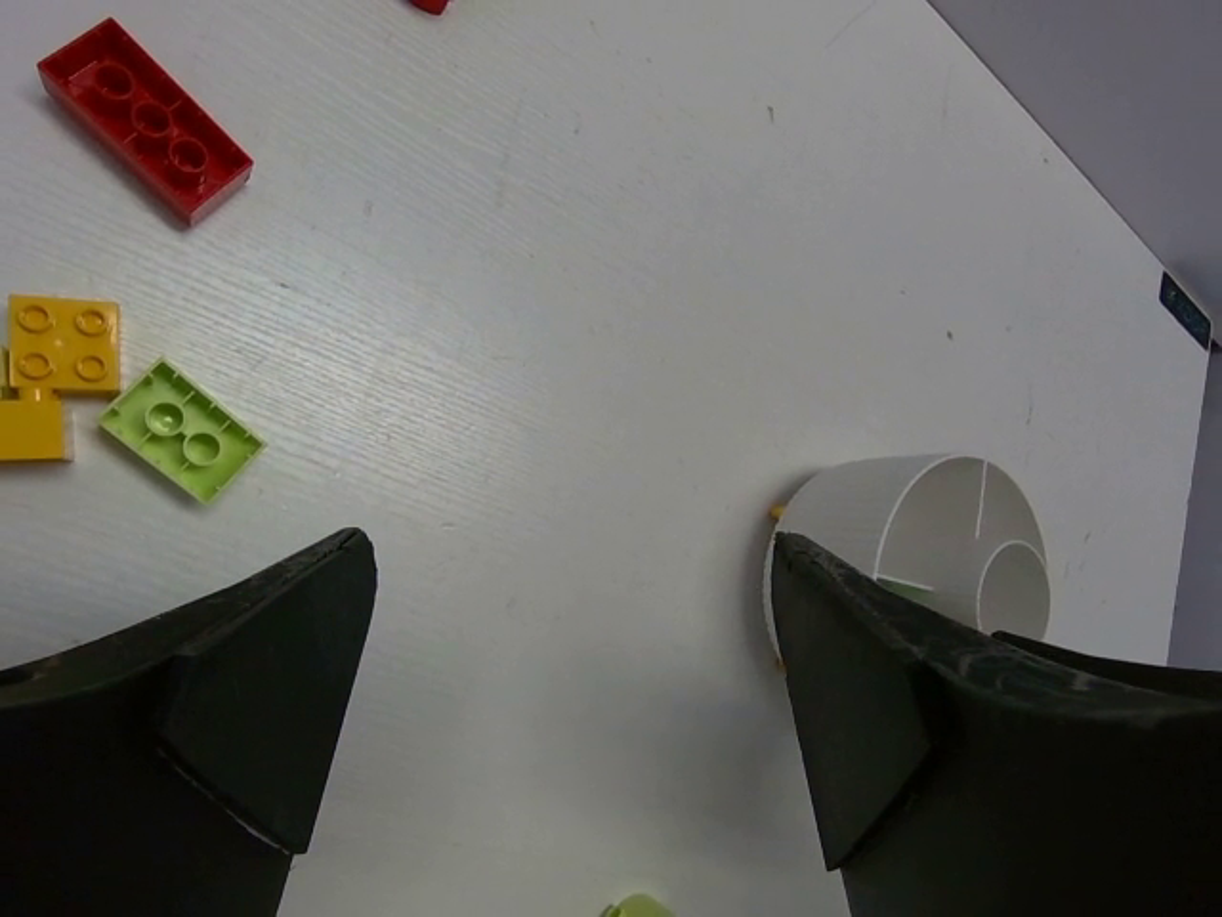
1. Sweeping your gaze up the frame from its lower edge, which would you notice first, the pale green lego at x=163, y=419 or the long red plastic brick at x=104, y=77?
the pale green lego
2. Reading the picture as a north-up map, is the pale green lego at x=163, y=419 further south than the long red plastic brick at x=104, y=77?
yes
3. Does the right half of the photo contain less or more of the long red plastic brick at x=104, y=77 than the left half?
less
